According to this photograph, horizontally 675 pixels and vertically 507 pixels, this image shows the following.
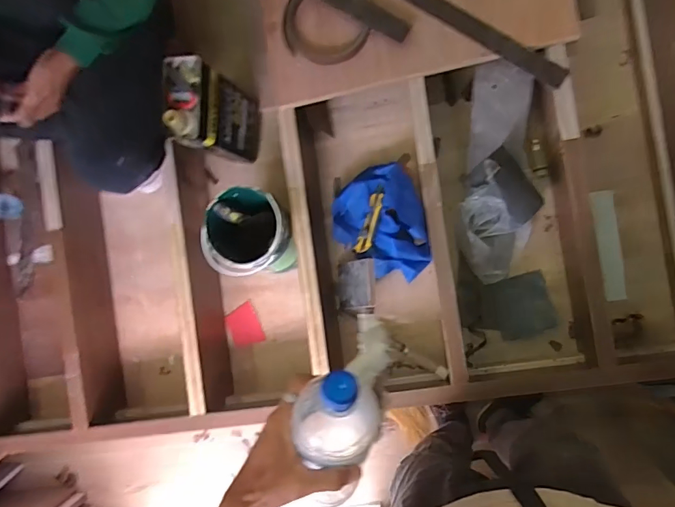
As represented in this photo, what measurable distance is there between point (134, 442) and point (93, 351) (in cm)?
45.6

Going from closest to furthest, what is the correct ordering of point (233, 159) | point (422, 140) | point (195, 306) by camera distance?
point (422, 140) → point (195, 306) → point (233, 159)

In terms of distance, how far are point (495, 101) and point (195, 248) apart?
0.76m

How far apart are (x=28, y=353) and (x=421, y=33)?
4.347ft

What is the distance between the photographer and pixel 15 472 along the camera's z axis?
1.48 meters

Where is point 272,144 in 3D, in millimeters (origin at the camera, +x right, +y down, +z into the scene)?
(-165, -284, 1252)

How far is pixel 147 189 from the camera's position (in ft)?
4.12

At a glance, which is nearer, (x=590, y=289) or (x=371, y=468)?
(x=590, y=289)

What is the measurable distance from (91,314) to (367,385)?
987mm

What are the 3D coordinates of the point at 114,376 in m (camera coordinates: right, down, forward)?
(-0.585, 0.330, 1.233)

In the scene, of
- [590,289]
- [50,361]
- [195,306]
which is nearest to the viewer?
[590,289]

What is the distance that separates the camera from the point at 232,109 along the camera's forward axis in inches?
43.41

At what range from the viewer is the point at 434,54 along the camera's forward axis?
96.7 cm

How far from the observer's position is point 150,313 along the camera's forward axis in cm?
124.5

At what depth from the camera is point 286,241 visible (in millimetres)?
984

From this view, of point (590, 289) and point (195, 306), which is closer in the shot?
point (590, 289)

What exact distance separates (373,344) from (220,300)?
798mm

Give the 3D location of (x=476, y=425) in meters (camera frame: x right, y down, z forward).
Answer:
(0.404, 0.500, 1.220)

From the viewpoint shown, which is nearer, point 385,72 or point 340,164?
point 385,72

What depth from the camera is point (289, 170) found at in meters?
1.04

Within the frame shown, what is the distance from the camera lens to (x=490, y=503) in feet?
1.46

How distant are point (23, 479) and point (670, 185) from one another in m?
2.00

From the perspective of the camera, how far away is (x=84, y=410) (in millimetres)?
1103
